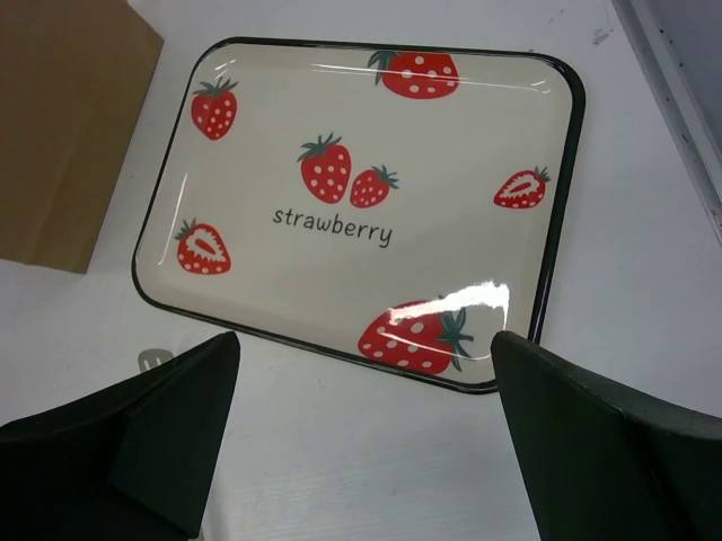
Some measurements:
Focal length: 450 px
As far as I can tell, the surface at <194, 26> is 18.0 inches from the camera.
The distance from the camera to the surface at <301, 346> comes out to 14.2 inches.
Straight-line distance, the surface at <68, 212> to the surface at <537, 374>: 17.3 inches.
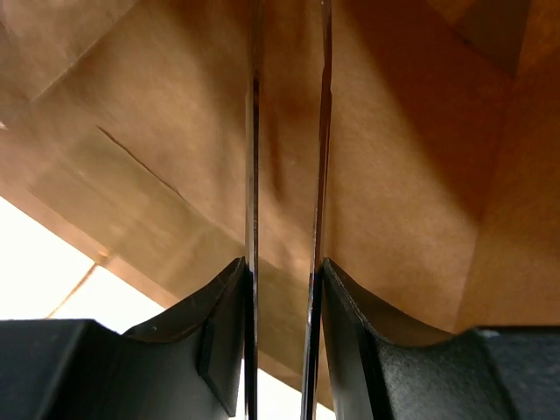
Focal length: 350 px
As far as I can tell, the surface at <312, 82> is 7.1 inches from the camera.
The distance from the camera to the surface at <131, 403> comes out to 1.7 inches.
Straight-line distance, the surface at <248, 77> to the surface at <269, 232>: 3.1 inches.
